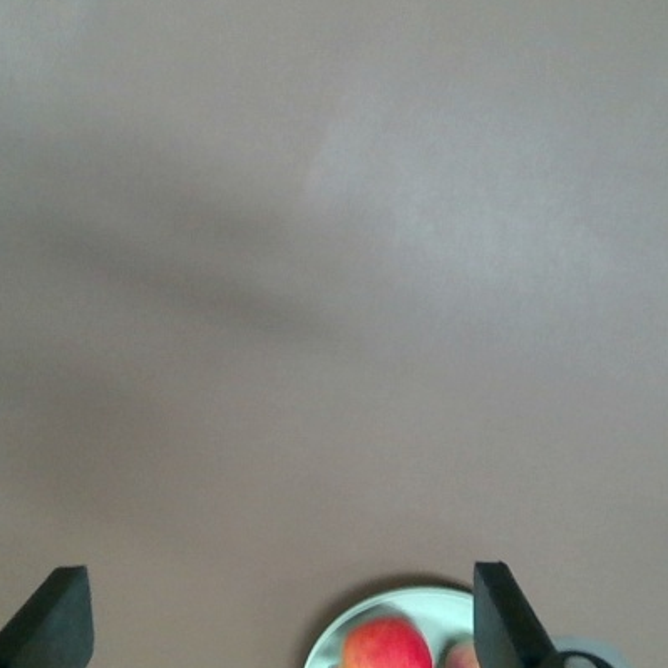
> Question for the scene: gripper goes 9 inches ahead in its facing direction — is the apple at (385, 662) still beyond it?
yes
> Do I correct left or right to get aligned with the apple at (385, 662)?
right
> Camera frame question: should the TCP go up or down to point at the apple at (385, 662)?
down
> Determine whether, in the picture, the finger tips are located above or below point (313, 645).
above
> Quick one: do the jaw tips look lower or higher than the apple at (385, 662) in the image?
higher
